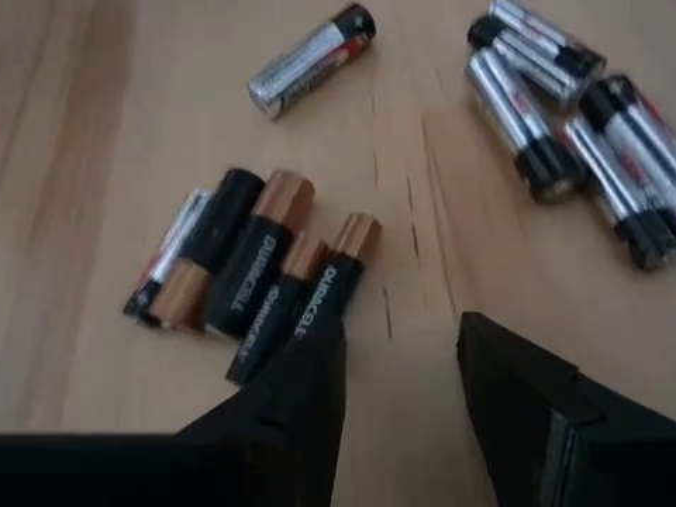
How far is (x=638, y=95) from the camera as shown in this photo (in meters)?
0.115

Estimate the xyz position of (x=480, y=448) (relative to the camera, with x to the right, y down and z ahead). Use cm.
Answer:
(2.9, 4.0, 9.2)

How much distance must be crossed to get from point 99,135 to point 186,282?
0.091 m

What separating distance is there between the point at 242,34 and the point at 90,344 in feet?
0.426

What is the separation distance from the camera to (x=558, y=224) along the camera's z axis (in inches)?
4.63

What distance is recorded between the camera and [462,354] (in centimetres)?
10.1

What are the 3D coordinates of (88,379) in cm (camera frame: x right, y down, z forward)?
(-7.0, 3.5, 12.9)

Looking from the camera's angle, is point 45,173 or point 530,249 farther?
point 45,173

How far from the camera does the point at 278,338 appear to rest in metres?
0.112

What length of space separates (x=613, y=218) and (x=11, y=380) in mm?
170

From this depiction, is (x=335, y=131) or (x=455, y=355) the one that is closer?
(x=455, y=355)

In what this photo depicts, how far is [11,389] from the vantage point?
13.3 cm

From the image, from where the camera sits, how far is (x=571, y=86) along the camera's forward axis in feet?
0.413

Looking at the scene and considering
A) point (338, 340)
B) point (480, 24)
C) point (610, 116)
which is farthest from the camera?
point (480, 24)

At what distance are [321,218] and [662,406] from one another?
95mm

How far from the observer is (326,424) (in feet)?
0.256

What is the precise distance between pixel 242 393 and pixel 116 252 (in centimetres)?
9.9

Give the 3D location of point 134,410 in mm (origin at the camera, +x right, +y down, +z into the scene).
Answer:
(-54, 42, 121)

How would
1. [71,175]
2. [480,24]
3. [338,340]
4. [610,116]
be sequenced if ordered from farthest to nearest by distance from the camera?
[71,175]
[480,24]
[610,116]
[338,340]

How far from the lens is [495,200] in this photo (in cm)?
12.5

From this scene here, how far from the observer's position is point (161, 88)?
182 mm

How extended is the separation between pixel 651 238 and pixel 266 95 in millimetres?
118

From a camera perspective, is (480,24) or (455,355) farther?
(480,24)
